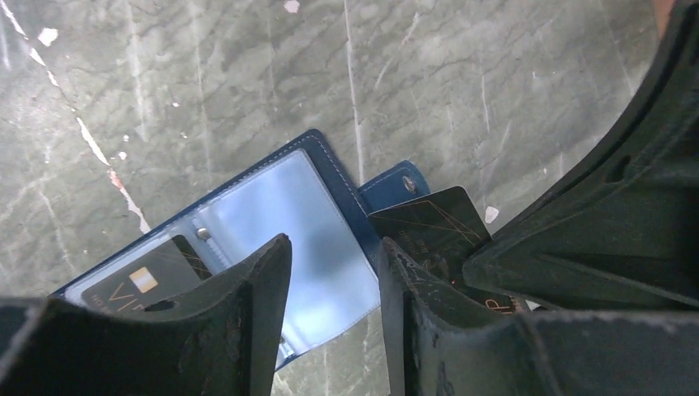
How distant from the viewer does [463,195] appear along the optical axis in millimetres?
152

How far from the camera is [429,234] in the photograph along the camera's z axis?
16.0 centimetres

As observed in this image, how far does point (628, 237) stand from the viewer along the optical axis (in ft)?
0.370

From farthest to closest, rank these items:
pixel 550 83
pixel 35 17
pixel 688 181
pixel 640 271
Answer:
pixel 550 83
pixel 35 17
pixel 640 271
pixel 688 181

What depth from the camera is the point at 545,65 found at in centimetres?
20.6

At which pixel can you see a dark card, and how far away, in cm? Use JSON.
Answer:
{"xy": [429, 227], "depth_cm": 15.9}

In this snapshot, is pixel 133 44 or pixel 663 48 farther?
pixel 133 44

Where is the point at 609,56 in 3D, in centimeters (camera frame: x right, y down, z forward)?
(15.8, -8.7, 21.3)

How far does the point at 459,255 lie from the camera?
0.156 meters

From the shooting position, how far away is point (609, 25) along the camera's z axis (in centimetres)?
21.0

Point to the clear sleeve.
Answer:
(289, 214)

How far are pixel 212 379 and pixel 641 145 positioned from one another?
123 millimetres

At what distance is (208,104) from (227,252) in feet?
0.246

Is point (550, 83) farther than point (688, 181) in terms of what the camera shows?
Yes

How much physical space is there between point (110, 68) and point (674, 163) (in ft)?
0.714

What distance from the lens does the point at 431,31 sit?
19.2 cm

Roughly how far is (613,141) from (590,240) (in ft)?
0.110

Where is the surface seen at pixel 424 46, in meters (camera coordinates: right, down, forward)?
(0.041, -0.083, 0.192)

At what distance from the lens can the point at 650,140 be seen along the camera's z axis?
90mm
